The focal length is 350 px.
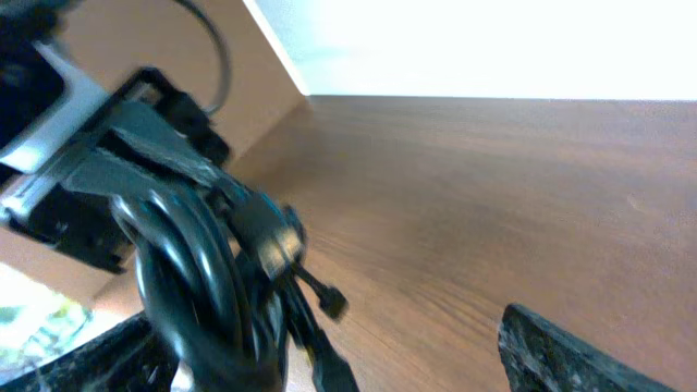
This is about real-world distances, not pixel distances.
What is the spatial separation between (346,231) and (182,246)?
1.701ft

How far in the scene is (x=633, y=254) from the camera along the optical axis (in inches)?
14.39

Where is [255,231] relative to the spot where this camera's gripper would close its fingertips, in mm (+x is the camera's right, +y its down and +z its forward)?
(-34, -21, 38)

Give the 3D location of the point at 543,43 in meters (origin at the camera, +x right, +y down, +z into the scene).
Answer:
(0.303, -0.232, 0.537)

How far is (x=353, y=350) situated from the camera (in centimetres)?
44.0

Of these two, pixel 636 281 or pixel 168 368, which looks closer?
pixel 168 368

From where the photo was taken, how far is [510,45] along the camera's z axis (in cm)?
57.5

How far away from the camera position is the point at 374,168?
0.69m

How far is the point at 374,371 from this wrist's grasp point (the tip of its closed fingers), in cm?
35.9

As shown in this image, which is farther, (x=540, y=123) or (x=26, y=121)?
(x=540, y=123)

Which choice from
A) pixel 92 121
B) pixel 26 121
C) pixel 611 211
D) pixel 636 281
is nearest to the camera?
pixel 26 121

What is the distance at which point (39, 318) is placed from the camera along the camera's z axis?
2.29m

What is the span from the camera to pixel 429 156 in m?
0.63

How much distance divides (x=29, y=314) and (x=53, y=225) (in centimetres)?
292.8

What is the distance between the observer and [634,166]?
43.2cm

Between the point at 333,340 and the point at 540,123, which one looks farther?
the point at 540,123

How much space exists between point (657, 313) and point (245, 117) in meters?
0.96

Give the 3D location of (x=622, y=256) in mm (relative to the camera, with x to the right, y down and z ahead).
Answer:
(291, 65, 369)

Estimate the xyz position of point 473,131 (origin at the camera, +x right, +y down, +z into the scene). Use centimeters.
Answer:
(22.5, -11.2, 62.5)

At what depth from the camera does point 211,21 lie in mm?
907

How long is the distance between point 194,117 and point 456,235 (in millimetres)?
380

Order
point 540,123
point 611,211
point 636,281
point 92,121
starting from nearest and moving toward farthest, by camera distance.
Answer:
point 92,121 < point 636,281 < point 611,211 < point 540,123

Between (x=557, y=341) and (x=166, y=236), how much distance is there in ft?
0.29

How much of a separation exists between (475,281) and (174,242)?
1.340ft

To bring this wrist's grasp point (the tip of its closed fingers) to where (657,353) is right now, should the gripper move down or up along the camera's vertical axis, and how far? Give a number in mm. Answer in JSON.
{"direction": "down", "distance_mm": 102}

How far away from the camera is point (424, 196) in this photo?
57.0 cm

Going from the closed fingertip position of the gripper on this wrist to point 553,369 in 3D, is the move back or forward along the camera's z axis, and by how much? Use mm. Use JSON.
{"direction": "back", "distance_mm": 22}
